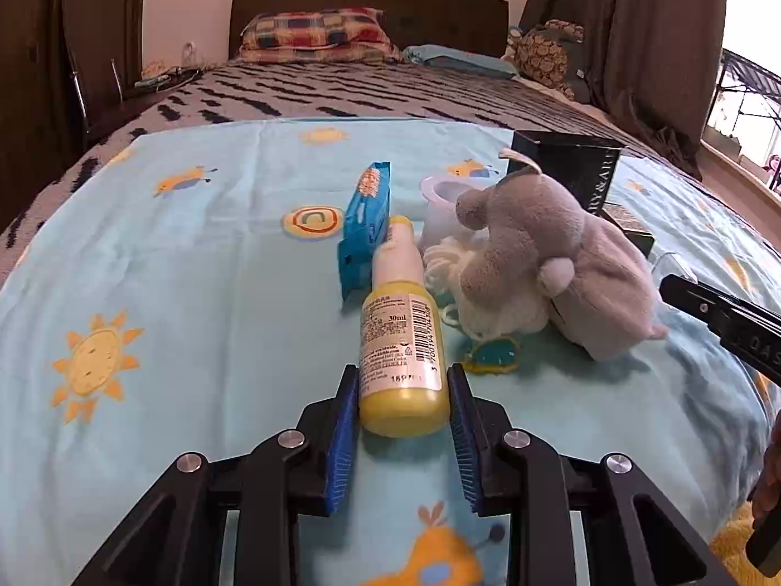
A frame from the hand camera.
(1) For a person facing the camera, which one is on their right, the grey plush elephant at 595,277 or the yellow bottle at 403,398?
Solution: The yellow bottle
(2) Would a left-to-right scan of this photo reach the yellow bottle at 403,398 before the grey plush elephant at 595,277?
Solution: Yes
